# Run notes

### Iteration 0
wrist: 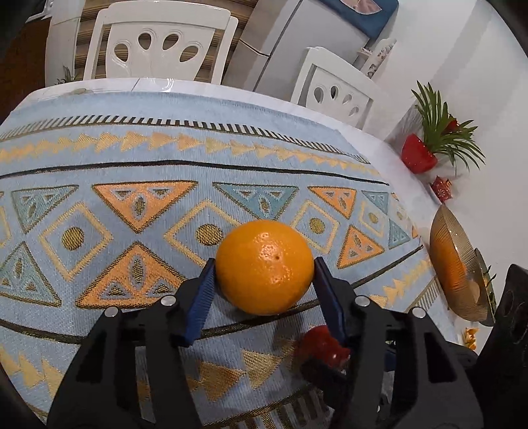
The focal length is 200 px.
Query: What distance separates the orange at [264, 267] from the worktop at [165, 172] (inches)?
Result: 4.4
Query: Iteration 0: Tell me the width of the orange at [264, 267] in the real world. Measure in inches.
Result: 2.1

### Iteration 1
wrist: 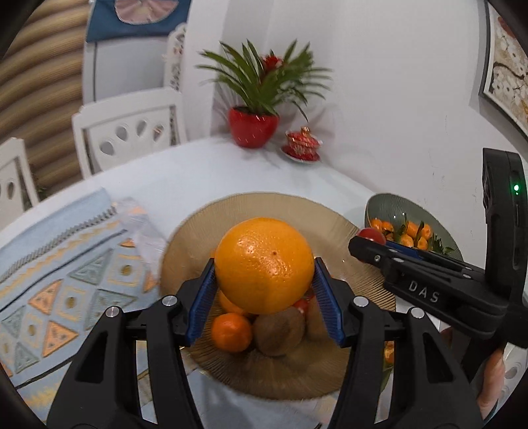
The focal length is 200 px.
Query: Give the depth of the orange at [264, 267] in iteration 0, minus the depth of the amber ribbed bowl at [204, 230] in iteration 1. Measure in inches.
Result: -6.1
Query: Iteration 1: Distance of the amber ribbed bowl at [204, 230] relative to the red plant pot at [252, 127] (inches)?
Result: 15.2
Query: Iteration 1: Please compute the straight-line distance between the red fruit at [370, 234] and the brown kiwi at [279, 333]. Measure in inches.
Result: 5.0
